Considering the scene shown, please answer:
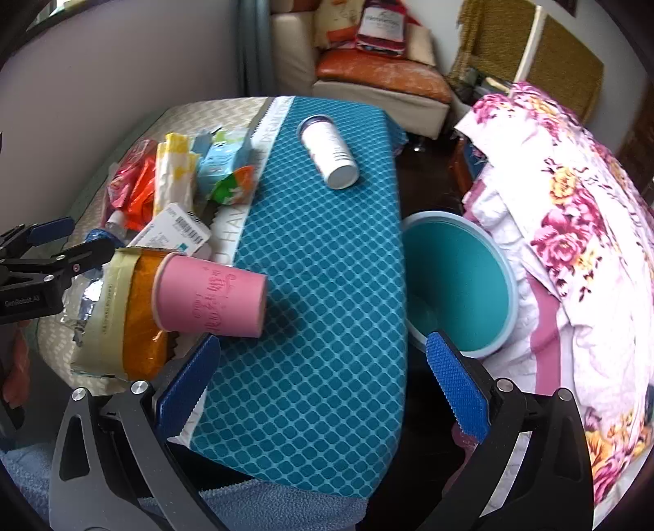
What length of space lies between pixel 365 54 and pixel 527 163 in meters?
1.09

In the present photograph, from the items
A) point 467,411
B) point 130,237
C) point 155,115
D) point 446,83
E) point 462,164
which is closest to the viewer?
point 467,411

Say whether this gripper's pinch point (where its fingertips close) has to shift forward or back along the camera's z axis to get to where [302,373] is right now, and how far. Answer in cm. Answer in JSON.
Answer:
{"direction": "forward", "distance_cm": 7.2}

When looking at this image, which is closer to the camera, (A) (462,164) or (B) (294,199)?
(B) (294,199)

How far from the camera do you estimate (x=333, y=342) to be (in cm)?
21.7

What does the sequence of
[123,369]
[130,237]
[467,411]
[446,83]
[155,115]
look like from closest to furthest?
[467,411] < [123,369] < [130,237] < [155,115] < [446,83]

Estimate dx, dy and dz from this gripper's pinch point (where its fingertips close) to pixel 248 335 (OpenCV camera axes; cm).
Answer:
(-6.0, 2.0, 5.8)

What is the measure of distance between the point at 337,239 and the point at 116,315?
0.24 meters

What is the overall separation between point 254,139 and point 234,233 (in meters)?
0.20

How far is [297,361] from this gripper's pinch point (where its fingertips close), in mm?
95

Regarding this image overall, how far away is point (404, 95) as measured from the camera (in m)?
0.90

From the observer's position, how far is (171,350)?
196 millimetres

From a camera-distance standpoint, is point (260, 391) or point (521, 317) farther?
point (521, 317)

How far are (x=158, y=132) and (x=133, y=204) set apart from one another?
0.32 metres

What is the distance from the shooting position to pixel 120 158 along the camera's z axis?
361 millimetres

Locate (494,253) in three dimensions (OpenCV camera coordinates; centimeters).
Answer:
(28.9, -1.7, 35.3)

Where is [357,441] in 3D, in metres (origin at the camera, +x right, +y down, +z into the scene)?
(0.029, 0.148, 0.170)

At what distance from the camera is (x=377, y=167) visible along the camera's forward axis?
1.110ft

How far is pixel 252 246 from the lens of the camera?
0.26 meters

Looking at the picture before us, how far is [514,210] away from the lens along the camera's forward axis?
0.41 meters

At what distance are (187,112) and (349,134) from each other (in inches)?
15.21

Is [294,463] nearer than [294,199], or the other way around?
[294,463]

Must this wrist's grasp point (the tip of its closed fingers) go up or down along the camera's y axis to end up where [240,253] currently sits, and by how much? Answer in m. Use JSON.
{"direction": "up", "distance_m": 0.048}

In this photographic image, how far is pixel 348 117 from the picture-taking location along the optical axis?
0.42m

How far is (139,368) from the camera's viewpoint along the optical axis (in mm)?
160

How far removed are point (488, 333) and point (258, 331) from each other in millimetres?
340

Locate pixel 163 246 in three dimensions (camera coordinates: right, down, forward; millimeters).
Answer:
(-159, -17, 214)
